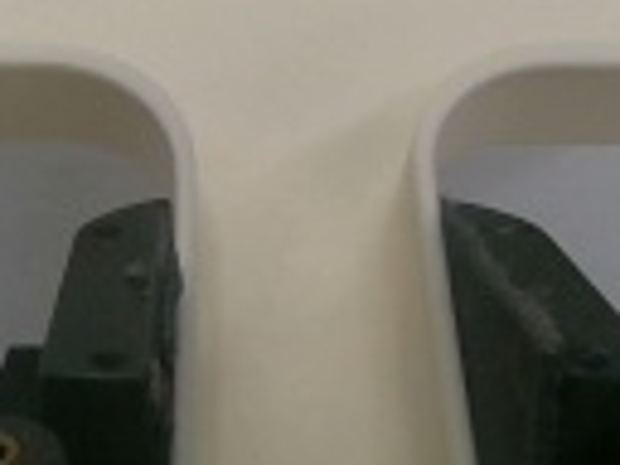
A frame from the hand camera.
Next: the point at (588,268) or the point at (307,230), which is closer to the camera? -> The point at (307,230)
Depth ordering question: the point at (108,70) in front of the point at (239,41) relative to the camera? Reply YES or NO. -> YES
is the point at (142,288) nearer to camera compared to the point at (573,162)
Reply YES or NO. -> YES
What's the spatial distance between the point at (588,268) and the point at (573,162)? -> Roughly 26 millimetres
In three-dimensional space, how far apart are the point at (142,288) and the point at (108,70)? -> Roughly 22 millimetres
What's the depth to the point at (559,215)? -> Roughly 213 millimetres
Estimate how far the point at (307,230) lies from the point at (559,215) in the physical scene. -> Roughly 117 millimetres
